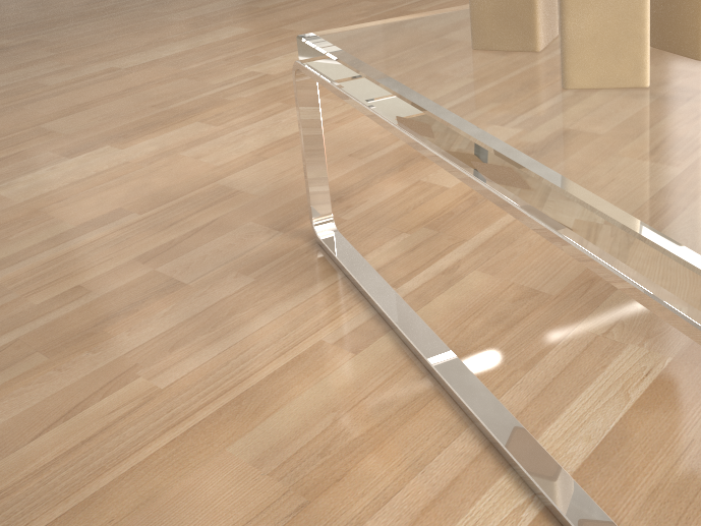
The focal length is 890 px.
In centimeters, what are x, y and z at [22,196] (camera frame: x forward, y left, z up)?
(127, 46, 9)

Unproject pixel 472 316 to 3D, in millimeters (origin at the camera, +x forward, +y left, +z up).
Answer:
(877, -118, -51)

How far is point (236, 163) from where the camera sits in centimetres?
130

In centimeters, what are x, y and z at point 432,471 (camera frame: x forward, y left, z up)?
(70, -6, -15)

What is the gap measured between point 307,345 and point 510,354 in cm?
19

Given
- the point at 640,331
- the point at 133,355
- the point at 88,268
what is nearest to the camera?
the point at 640,331

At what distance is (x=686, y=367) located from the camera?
2.53ft

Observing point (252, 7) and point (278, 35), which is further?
point (252, 7)

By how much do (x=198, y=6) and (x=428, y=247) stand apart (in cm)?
163

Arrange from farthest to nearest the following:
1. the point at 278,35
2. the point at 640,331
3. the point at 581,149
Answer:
the point at 278,35, the point at 640,331, the point at 581,149

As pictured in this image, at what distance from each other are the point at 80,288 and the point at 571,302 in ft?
1.73

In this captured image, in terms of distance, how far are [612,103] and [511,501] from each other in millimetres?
292

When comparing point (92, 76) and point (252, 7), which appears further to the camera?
point (252, 7)

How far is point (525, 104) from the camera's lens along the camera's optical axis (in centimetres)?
65

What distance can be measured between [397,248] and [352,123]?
0.44 m

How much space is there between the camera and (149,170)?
131 cm

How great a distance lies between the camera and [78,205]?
1.22m

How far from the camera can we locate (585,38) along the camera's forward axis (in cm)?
65

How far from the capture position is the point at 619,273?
486 millimetres

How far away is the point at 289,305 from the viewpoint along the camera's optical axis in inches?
36.7

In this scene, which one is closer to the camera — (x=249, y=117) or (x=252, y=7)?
(x=249, y=117)

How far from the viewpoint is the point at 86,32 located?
2.23m

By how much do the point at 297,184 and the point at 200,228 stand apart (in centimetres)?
16
